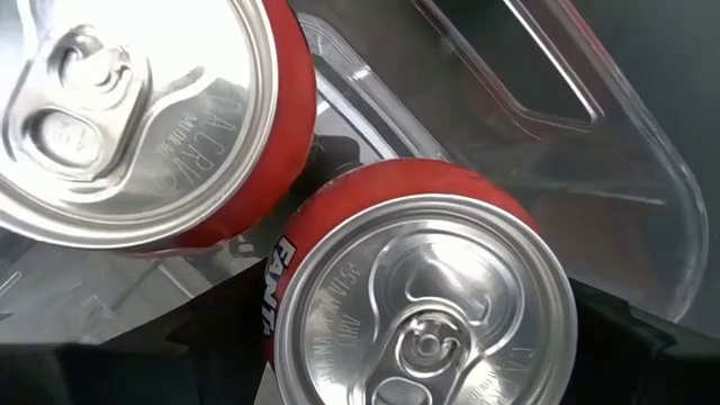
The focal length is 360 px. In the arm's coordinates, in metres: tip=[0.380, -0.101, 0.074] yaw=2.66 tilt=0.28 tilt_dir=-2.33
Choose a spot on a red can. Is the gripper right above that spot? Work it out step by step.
Red can: at (422, 294)
Going straight down, the gripper lands at: (396, 266)
Gap right in the image ~ -0.003 m
Gap up in the image ~ 0.006 m (as if seen from straight overhead; perspective puts the point's pixel below the landing spot)
Image right, in the arm's axes = (cos(yaw), sin(yaw)) = (cos(2.66), sin(2.66)) = (-0.886, 0.463)
Image up, in the arm's axes = (-sin(yaw), cos(yaw)) = (-0.463, -0.886)
Move = gap right * image right + gap up * image up = -0.003 * (-0.886, 0.463) + 0.006 * (-0.463, -0.886) = (0.000, -0.007) m
Goal = tip + move = (0.380, -0.101) + (0.000, -0.007) = (0.380, -0.108) m
Distance to move = sqrt(0.000**2 + (-0.007)**2) = 0.007 m
Lined up (within 0.02 m)? 0.007 < 0.02, so yes
